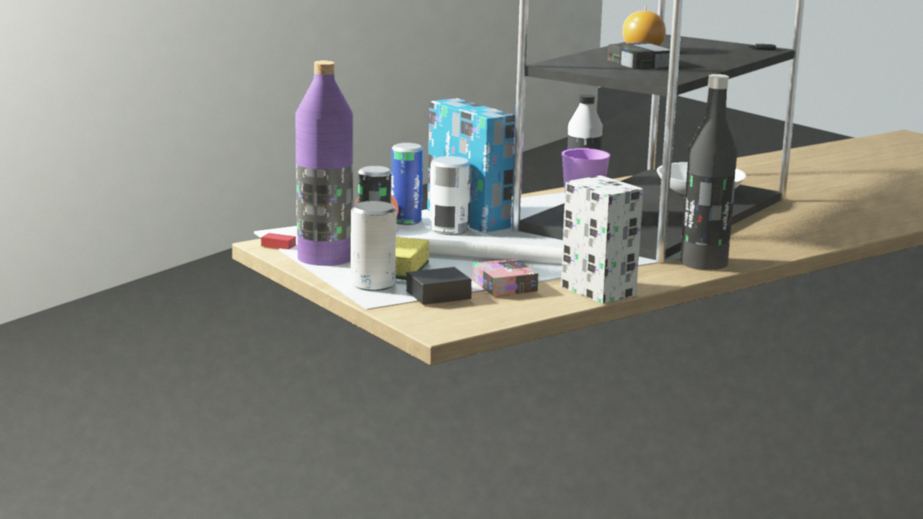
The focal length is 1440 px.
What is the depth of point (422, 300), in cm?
207.7
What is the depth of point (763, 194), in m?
2.666
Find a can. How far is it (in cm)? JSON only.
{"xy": [407, 182], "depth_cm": 244.5}
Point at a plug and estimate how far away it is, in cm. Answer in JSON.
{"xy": [763, 47], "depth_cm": 259.1}
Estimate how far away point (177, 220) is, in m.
5.045
